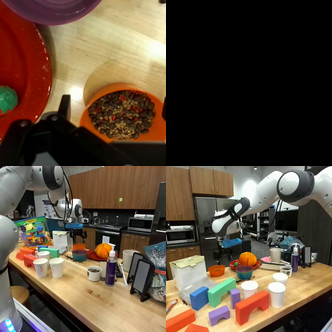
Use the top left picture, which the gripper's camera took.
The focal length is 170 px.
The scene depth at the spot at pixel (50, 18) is 7.0 inches.
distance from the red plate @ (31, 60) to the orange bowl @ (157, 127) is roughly 7.9 inches
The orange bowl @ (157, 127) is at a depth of 9.5 inches.
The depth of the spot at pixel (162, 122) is 9.2 inches.
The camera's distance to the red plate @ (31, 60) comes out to 9.0 inches.
